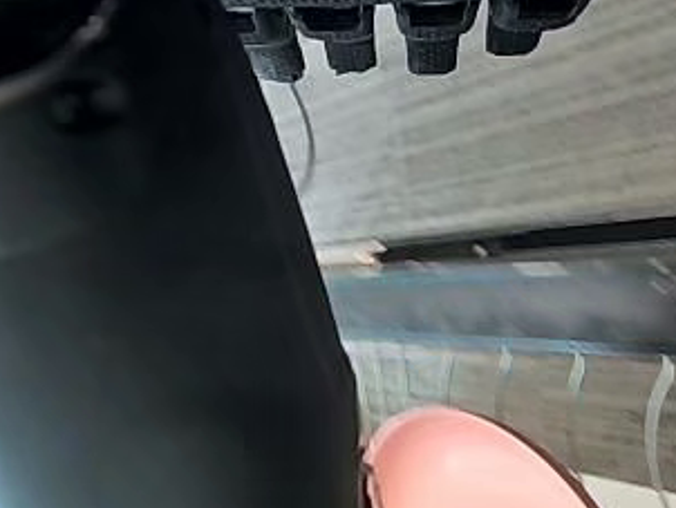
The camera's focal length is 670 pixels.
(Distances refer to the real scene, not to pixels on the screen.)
Distance (the spot at <177, 287>, the spot at <471, 464>):
13 inches.
farther from camera (the spot at <177, 287> vs the spot at <477, 95>):
The spot at <477, 95>.
the spot at <477, 95>–the spot at <274, 386> distance:
34 inches.
depth at the spot at <444, 166>:
37 inches.
the spot at <198, 10> camera range:
2 inches.
distance the spot at <198, 10> to the spot at <665, 34>:
29 inches.
distance from camera to the spot at <471, 464>:
14 inches.
far object the spot at <665, 34> vs the spot at <274, 386>:
The spot at <665, 34>.
